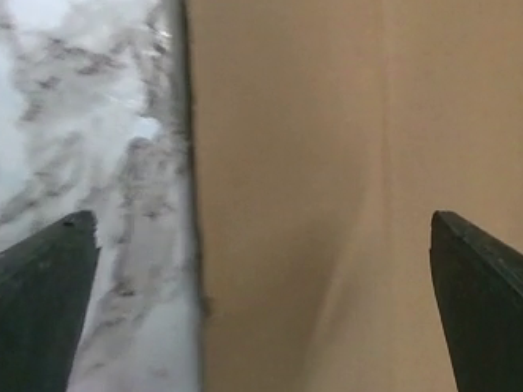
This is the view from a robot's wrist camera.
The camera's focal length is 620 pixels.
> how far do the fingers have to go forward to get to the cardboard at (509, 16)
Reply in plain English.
0.084 m.
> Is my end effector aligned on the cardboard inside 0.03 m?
No.
